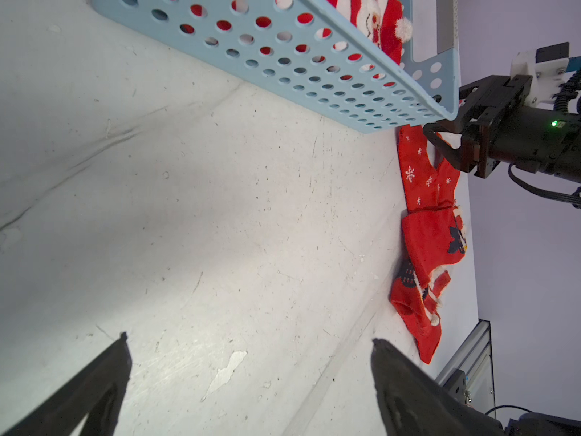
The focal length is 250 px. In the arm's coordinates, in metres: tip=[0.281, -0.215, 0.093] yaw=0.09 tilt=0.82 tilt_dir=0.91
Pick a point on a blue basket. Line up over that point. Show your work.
Blue basket: pixel (372, 94)
Going straight down, the gripper lands at: (186, 310)
Offset right in the image ≈ 0.120 m
Offset up in the image ≈ 0.145 m
Image right, in the arm's axes = (cos(yaw), sin(yaw)) = (cos(0.09), sin(0.09)) = (0.996, 0.090)
Image up, in the arm's axes = (-sin(yaw), cos(yaw)) = (-0.090, 0.996)
Move = offset right · image right + offset up · image up = 0.120 · (0.996, 0.090) + 0.145 · (-0.090, 0.996) = (0.106, 0.155) m
Target = tip + move = (0.281, -0.215) + (0.106, 0.155) = (0.387, -0.060) m
Length of the move = √(0.106² + 0.155²) = 0.188 m
Lined up before moving (within 0.02 m)? 0.188 ≥ 0.02, so no
